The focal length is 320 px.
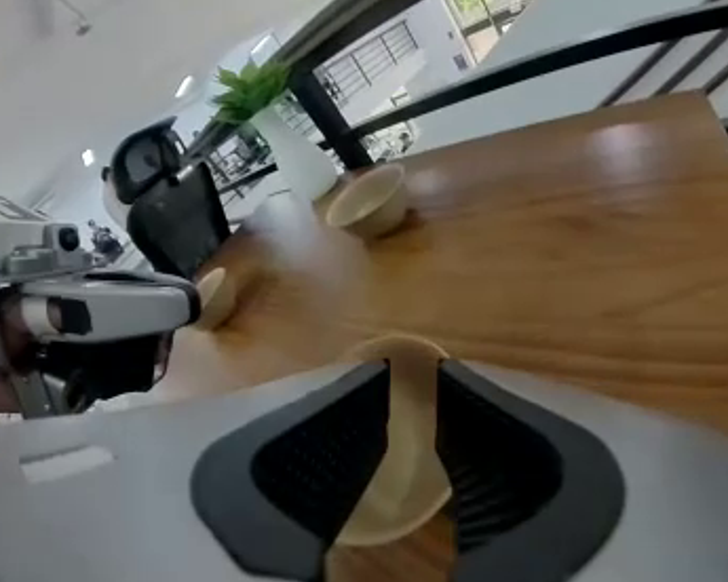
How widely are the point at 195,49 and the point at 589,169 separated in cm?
572.8

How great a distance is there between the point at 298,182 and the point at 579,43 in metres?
0.53

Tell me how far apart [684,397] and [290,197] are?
79.3 cm

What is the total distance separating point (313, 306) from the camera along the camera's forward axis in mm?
388

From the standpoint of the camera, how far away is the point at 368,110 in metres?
6.06

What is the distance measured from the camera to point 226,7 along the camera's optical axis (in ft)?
12.18

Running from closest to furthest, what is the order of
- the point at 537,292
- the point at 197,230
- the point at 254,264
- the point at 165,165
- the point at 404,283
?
the point at 537,292 → the point at 404,283 → the point at 254,264 → the point at 165,165 → the point at 197,230

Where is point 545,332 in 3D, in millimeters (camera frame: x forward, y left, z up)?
(191, -115, -31)

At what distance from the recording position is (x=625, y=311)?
0.16 metres

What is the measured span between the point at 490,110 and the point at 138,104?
186.08 inches

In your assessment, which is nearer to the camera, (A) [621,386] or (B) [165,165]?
(A) [621,386]

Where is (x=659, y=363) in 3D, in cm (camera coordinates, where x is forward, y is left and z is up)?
(13.2, -15.3, -4.9)

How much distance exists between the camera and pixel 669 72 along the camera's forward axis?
0.92m

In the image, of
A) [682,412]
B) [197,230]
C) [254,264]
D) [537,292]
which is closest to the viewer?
[682,412]

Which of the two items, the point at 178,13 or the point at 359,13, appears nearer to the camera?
the point at 359,13

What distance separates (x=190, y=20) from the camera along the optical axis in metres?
3.49

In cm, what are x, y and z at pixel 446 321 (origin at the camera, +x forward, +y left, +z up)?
(25.1, -6.4, -2.5)

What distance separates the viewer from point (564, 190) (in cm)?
24.3

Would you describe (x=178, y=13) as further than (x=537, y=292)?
Yes

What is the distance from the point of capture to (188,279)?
1.03 m

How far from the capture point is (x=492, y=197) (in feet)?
0.99

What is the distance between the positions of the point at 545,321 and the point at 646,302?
0.215ft

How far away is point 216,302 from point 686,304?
0.55 m
